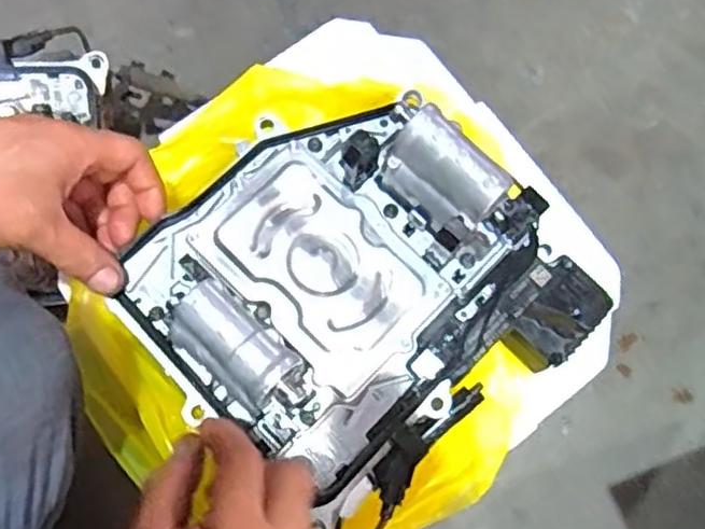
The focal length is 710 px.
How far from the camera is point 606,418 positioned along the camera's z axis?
2.136ft

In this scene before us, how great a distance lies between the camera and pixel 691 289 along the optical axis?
679mm

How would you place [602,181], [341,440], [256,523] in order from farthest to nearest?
[602,181] > [341,440] > [256,523]

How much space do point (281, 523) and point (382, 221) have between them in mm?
186

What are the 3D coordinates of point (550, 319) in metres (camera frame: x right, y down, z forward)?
(0.129, 0.036, 0.458)

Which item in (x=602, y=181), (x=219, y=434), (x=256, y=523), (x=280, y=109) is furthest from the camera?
(x=602, y=181)

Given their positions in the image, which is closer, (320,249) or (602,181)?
(320,249)

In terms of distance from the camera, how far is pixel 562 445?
0.646 m

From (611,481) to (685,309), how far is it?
0.586 feet

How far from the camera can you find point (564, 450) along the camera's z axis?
2.113ft

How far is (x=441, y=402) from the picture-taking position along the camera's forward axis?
1.364 feet

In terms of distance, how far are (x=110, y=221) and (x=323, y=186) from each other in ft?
0.423

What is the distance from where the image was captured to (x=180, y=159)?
492 millimetres

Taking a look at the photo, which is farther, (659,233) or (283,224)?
(659,233)

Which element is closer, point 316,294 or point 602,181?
point 316,294

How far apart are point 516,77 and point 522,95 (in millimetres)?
20

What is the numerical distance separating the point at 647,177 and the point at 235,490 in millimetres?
531

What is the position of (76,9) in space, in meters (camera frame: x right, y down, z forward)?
(-0.278, -0.258, 0.727)

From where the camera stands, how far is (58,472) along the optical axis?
1.150ft

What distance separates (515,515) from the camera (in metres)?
0.627

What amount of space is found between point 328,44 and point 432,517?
0.353m

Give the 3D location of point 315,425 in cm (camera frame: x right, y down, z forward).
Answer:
(-2.0, 8.9, 39.4)

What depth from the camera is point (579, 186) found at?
687 mm
